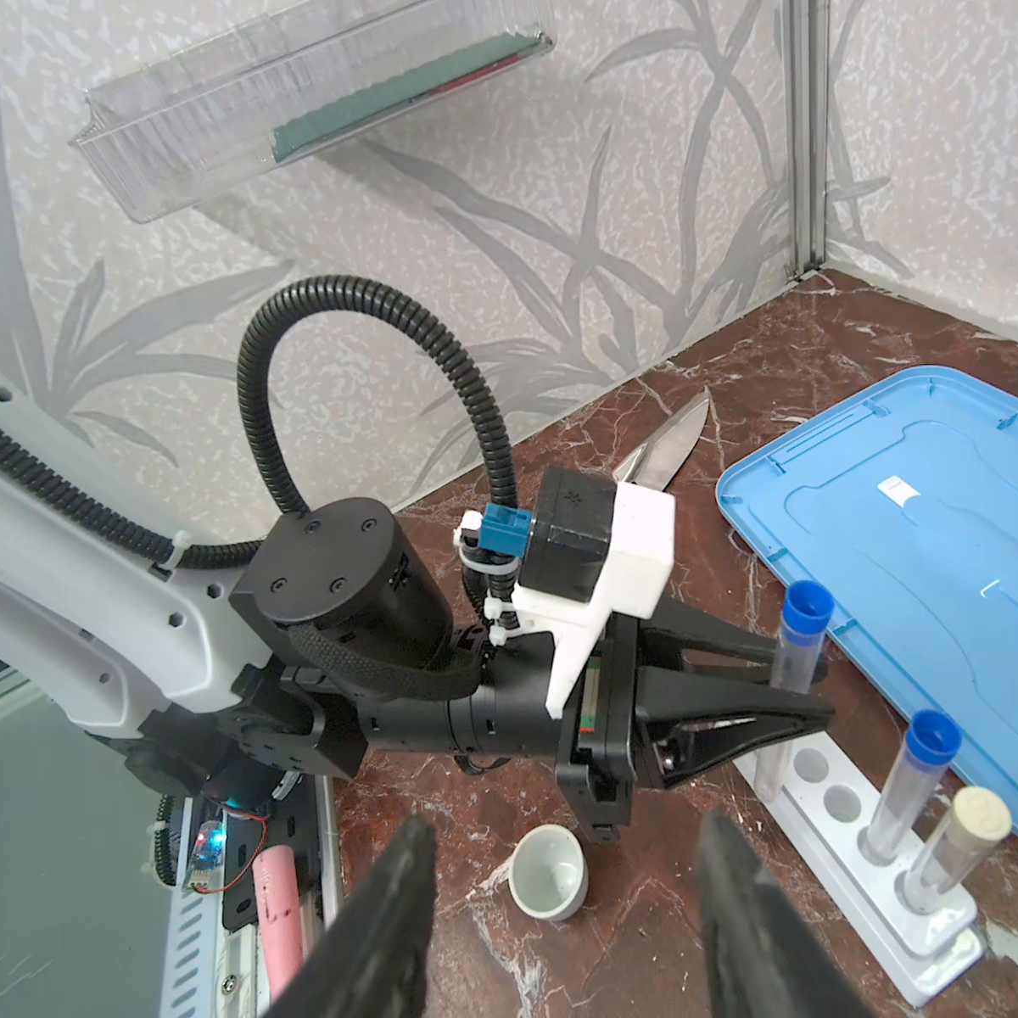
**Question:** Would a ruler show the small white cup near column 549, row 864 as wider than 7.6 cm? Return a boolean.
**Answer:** false

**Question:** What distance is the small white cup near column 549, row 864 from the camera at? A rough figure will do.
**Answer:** 34 cm, roughly.

